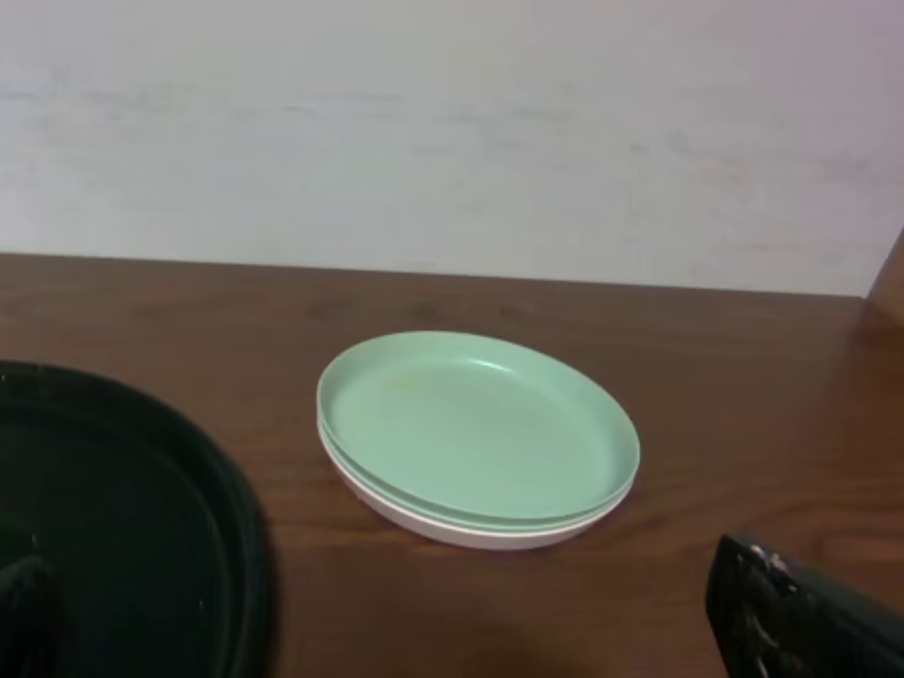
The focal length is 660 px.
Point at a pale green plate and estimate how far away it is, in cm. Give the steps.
Pixel: (467, 424)
Edges: (318, 396), (635, 466)
Span in pixels = √((635 − 318)² + (466 − 396)²) = 325 px
Physical span ≈ 18.2 cm
Distance from the camera = focal length × physical span ÷ span in pixels = 660 × 18.2 ÷ 325 = 37.0 cm
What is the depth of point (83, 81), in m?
0.51
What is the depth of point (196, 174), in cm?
55.9
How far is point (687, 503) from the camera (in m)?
0.36
